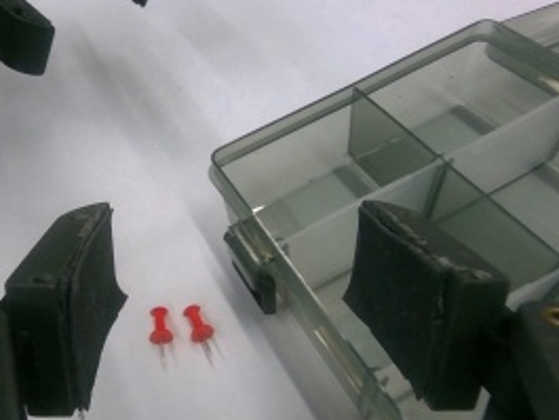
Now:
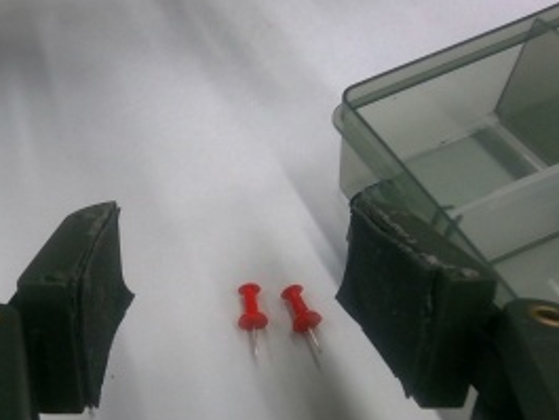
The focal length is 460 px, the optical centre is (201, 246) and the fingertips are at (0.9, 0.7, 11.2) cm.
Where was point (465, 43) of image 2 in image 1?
[306, 107]
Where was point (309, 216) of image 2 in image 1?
[207, 248]
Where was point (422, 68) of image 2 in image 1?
[277, 128]
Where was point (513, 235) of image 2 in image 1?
[333, 258]
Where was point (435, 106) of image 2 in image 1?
[307, 150]
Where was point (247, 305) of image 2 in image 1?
[156, 324]
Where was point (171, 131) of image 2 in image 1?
[98, 185]
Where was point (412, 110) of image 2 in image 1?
[285, 156]
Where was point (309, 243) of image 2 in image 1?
[207, 271]
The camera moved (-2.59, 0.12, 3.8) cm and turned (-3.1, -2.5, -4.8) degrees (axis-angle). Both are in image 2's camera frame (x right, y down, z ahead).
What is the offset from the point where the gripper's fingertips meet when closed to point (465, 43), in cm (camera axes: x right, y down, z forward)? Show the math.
In image 1: (306, 107)
Lens distortion: small
With the camera's turn undone = (306, 107) rotated by (3.1, 2.5, 4.8) degrees = (342, 88)
Disparity in x = 342 - 465 = -123 px
Pixels from centre = 342 - 201 = 141 px
Depth = (focal length * move right - pixels from centre * move ahead) / disparity = (460 * (-2.59) - 141 * 3.8) / (-123) = (-1191.4 - 535.8) / (-123) = -1727.2 / (-123) = 14.0 cm
Right of the camera = (x - centre x) * depth / focal length = (465 - 201) * 14.0 / 460 = 8.0 cm
Down from the camera = (y - centre y) * depth / focal length = (43 - 246) * 14.0 / 460 = -6.2 cm
Offset = (right, down, depth) - fingertips = (8.0, -6.2, 14.0) - (0.9, 0.7, 11.2) = (7.1, -6.9, 2.8) cm
Would closing now pinch that exact spot? no
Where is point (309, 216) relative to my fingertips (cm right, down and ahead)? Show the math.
In image 1: (207, 248)
Lens distortion: small
With the camera's turn undone = (207, 248) rotated by (3.1, 2.5, 4.8) degrees = (228, 224)
Disparity in x = 228 - 309 = -81 px
Pixels from centre = 228 - 201 = 27 px
Depth = (focal length * move right - pixels from centre * move ahead) / disparity = (460 * (-2.59) - 27 * 3.8) / (-81) = (-1191.4 - 102.6) / (-81) = -1294 / (-81) = 16.0 cm
Right of the camera = (x - centre x) * depth / focal length = (309 - 201) * 16.0 / 460 = 3.8 cm
Down from the camera = (y - centre y) * depth / focal length = (216 - 246) * 16.0 / 460 = -1.0 cm
Offset = (right, down, depth) - fingertips = (3.8, -1.0, 16.0) - (0.9, 0.7, 11.2) = (2.9, -1.7, 4.8) cm
Would closing now pinch that exact spot? no
